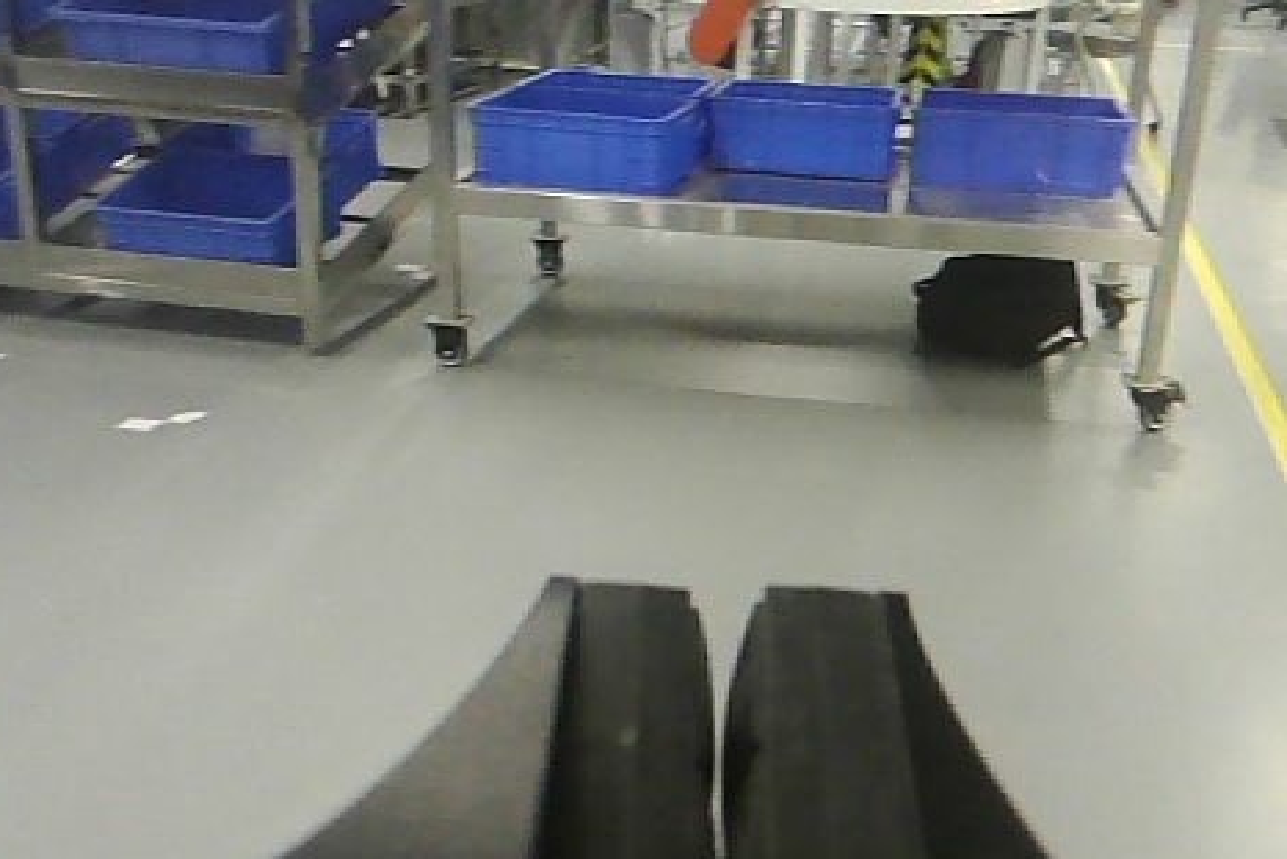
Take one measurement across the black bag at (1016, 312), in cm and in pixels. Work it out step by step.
Physical size: about 34.7 cm
Opposite edges: (915, 312), (1081, 312)
Size in pixels = 1081 - 915 = 166 px
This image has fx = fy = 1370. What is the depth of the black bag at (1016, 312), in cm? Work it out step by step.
Depth = focal length * physical size / size in pixels = 1370 * 34.7 / 166 = 286.4 cm
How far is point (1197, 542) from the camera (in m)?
2.186
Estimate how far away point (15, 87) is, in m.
2.777
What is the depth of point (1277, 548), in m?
2.177
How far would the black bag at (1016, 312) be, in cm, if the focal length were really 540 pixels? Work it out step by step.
Depth = focal length * physical size / size in pixels = 540 * 34.7 / 166 = 112.9 cm
